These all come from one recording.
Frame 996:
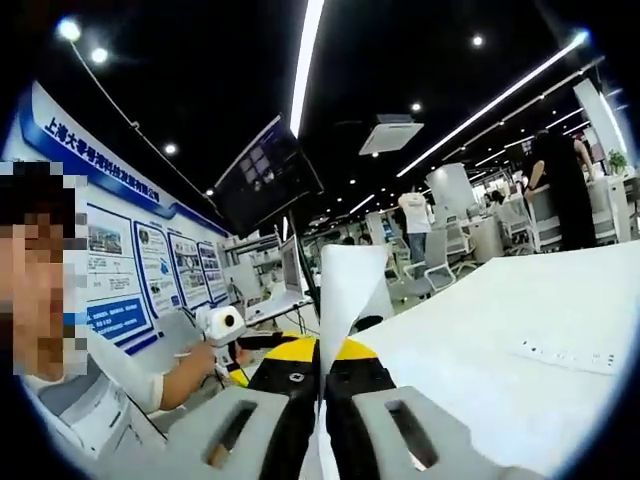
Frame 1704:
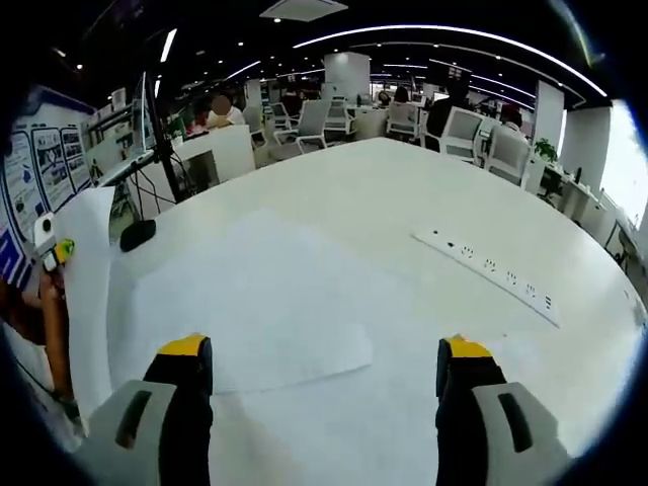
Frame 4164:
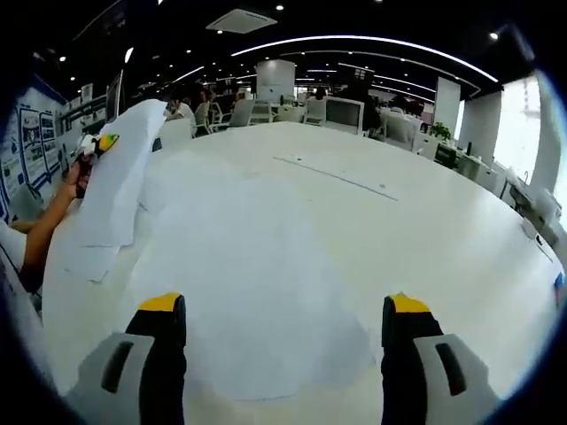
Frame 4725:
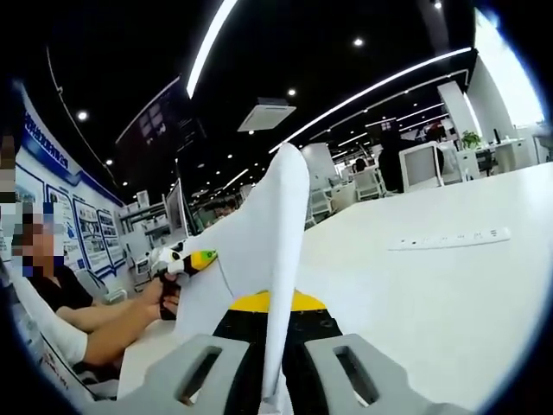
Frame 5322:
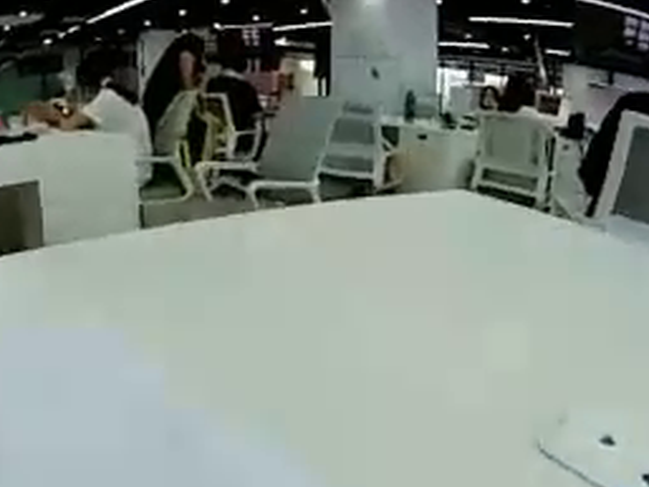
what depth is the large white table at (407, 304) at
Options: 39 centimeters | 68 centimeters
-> 39 centimeters
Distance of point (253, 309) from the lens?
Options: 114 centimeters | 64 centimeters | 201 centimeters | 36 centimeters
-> 36 centimeters
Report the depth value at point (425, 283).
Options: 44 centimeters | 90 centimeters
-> 44 centimeters
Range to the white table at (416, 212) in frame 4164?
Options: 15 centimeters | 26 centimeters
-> 26 centimeters
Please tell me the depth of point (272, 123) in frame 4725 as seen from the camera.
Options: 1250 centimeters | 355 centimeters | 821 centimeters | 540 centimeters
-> 355 centimeters
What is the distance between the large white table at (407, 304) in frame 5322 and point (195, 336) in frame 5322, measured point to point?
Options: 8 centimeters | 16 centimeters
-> 16 centimeters
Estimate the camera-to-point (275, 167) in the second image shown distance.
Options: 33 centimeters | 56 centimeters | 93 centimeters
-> 56 centimeters
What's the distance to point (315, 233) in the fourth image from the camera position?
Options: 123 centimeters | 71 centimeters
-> 71 centimeters
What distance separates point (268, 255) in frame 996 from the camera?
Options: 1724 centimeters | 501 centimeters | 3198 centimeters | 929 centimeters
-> 501 centimeters
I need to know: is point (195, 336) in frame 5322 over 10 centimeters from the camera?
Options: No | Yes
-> Yes
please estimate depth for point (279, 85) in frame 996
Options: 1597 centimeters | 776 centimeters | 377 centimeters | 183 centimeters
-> 183 centimeters
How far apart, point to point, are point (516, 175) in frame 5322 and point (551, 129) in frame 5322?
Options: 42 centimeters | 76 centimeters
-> 42 centimeters
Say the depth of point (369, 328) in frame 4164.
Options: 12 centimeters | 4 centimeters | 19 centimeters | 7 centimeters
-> 12 centimeters
